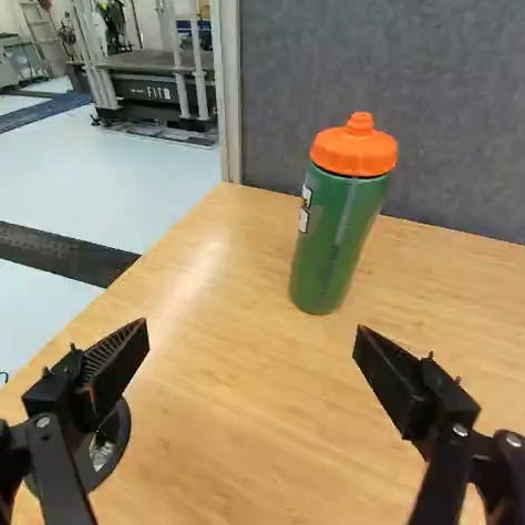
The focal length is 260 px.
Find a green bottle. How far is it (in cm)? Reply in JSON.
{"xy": [352, 156], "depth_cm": 20.5}
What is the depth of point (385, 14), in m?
0.356
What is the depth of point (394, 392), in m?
0.132
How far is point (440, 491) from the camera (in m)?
0.082
